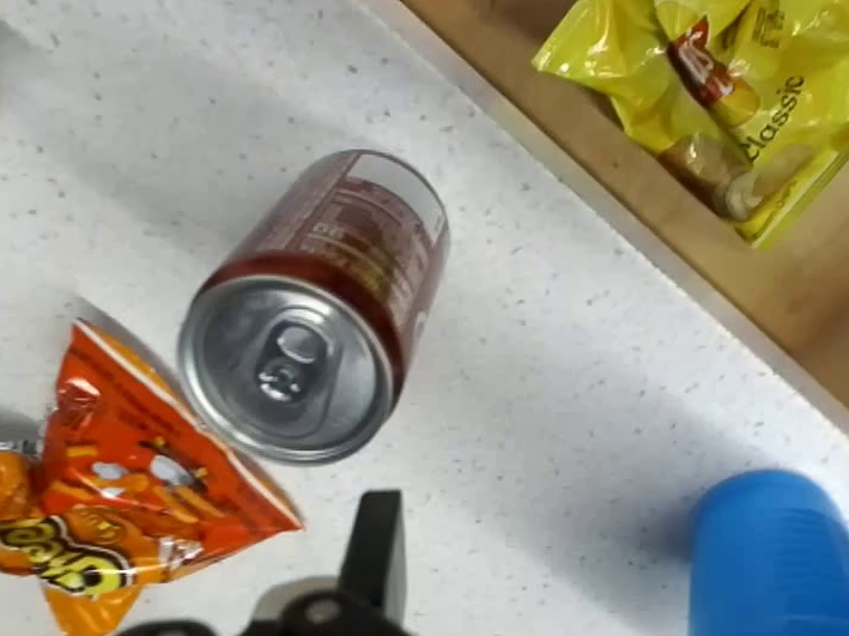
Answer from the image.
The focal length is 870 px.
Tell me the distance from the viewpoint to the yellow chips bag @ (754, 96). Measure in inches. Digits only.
14.0
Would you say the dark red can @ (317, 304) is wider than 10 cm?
no
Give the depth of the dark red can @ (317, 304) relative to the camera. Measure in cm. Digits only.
20.5
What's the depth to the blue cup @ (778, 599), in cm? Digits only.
27.6
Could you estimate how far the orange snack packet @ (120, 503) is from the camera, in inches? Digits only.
12.5
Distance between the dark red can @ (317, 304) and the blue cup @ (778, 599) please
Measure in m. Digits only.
0.172
